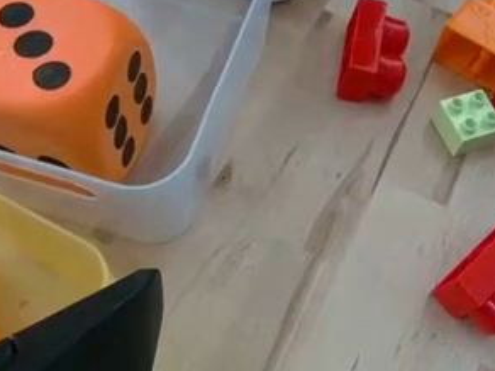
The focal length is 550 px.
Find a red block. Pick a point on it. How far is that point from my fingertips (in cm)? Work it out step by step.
Where the fingertips would meet: pixel (345, 289), depth: about 11.0 cm
Red block: pixel (378, 34), depth: about 34.8 cm
Forward = object depth - fingertip depth = 34.8 - 11.0 = 23.8 cm
Right of the fingertips: about 4.3 cm
Down from the fingertips: about -12.0 cm
Distance = sqrt(forward^2 + right^2 + down^2) = sqrt(23.8^2 + 4.3^2 + (-12.0)^2) = 27.0 cm
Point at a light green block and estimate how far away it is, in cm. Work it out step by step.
Pixel: (468, 122)
Edge pixels: (440, 135), (493, 108)
Apparent span = sqrt((493 - 440)^2 + (135 - 108)^2) = 59 px
Physical span: about 3.6 cm
Distance from the camera = focal length * physical span / apparent span = 550 * 3.6 / 59 = 33.6 cm
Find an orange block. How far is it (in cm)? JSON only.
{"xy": [487, 51], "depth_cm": 35.2}
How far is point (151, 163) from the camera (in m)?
0.330
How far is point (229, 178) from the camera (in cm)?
32.9
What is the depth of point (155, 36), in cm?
37.5
